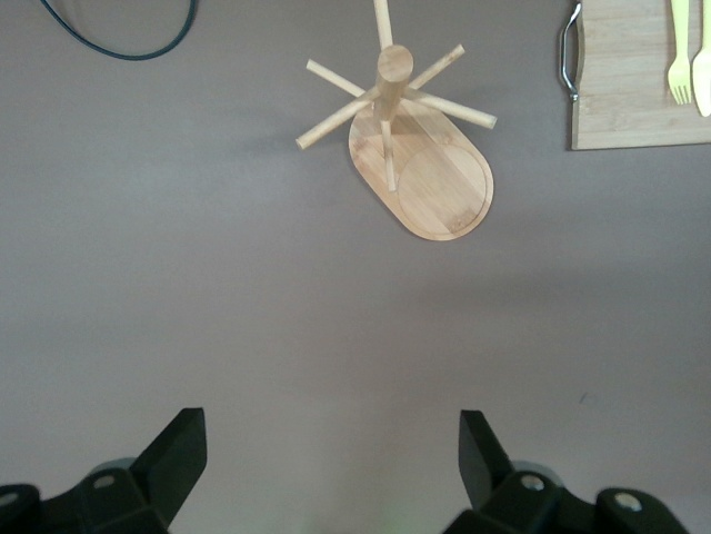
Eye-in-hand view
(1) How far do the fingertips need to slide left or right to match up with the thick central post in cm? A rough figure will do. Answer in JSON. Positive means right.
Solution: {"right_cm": 3}
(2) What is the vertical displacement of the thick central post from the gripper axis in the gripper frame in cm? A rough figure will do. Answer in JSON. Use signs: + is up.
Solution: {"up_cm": 19}
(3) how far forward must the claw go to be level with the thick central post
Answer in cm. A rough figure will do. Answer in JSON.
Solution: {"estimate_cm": 14}
